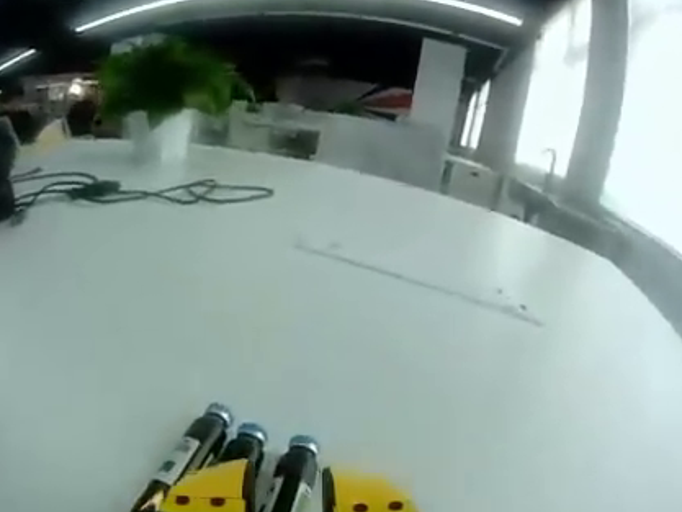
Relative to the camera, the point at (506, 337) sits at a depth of 28.5 cm.
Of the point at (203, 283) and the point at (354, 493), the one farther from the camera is the point at (203, 283).
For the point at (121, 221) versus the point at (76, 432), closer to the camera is the point at (76, 432).
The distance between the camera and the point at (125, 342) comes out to 18.5 cm.
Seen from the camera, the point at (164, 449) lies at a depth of 12.7 cm.
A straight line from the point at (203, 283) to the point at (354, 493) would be 22.8 cm long.
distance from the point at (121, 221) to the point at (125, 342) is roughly 24.5 cm
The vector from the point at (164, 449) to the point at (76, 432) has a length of 5.0 cm.
